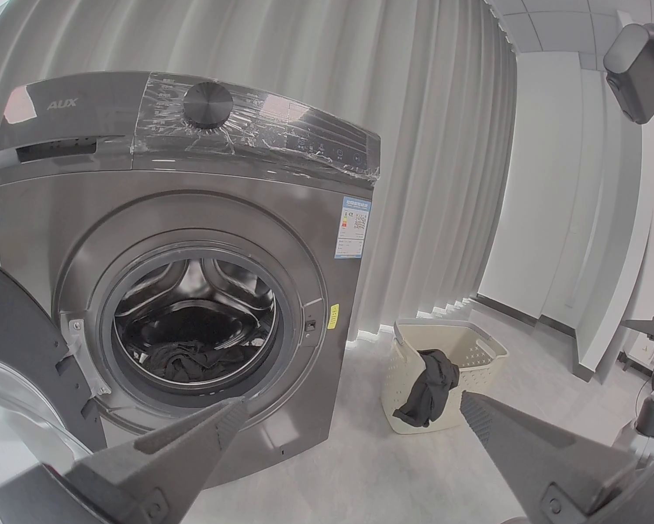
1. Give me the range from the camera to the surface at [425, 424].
51.2 centimeters.
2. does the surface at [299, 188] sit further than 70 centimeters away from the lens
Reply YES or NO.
NO.
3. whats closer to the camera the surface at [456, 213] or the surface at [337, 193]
The surface at [337, 193].
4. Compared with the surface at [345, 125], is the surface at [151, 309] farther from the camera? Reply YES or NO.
YES.
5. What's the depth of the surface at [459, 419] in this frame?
62.6 centimeters.
